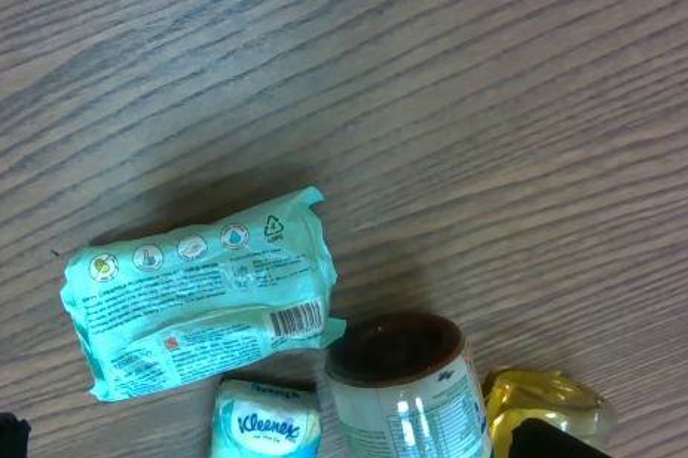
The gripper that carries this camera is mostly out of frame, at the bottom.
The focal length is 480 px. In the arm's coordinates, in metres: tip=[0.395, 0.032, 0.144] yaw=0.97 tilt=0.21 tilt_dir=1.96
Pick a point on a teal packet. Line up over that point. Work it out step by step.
Teal packet: pixel (198, 298)
Where the gripper would land: (250, 272)
Gap right in the image ≈ -0.024 m
Gap up in the image ≈ -0.011 m
Image right, in the arm's axes = (cos(yaw), sin(yaw)) = (cos(0.97), sin(0.97)) = (0.565, 0.825)
Image up, in the arm's axes = (-sin(yaw), cos(yaw)) = (-0.825, 0.565)
Move = gap right × image right + gap up × image up = -0.024 × (0.565, 0.825) + (-0.011) × (-0.825, 0.565) = (-0.004, -0.026) m
New position = tip + move = (0.395, 0.032) + (-0.004, -0.026) = (0.391, 0.006) m
Length of the move = √((-0.004)² + (-0.026)²) = 0.026 m
Lined up before the move (within 0.02 m)? 0.026 ≥ 0.02, so no
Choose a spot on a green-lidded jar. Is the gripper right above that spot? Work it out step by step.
Green-lidded jar: pixel (398, 369)
Where the gripper would land: (250, 272)
Gap right in the image ≈ 0.060 m
Gap up in the image ≈ -0.035 m
Image right, in the arm's axes = (cos(yaw), sin(yaw)) = (cos(0.97), sin(0.97)) = (0.565, 0.825)
Image up, in the arm's axes = (-sin(yaw), cos(yaw)) = (-0.825, 0.565)
Move = gap right × image right + gap up × image up = 0.060 × (0.565, 0.825) + (-0.035) × (-0.825, 0.565) = (0.063, 0.030) m
New position = tip + move = (0.395, 0.032) + (0.063, 0.030) = (0.458, 0.062) m
Length of the move = √(0.063² + 0.030²) = 0.070 m
Lined up (within 0.02 m)? 0.070 ≥ 0.02, so no
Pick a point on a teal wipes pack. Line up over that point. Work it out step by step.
Teal wipes pack: pixel (266, 426)
Where the gripper would land: (250, 272)
Gap right in the image ≈ 0.007 m
Gap up in the image ≈ -0.075 m
Image right, in the arm's axes = (cos(yaw), sin(yaw)) = (cos(0.97), sin(0.97)) = (0.565, 0.825)
Image up, in the arm's axes = (-sin(yaw), cos(yaw)) = (-0.825, 0.565)
Move = gap right × image right + gap up × image up = 0.007 × (0.565, 0.825) + (-0.075) × (-0.825, 0.565) = (0.066, -0.037) m
New position = tip + move = (0.395, 0.032) + (0.066, -0.037) = (0.461, -0.005) m
Length of the move = √(0.066² + (-0.037)²) = 0.076 m
Lined up before the move (within 0.02 m)? 0.076 ≥ 0.02, so no
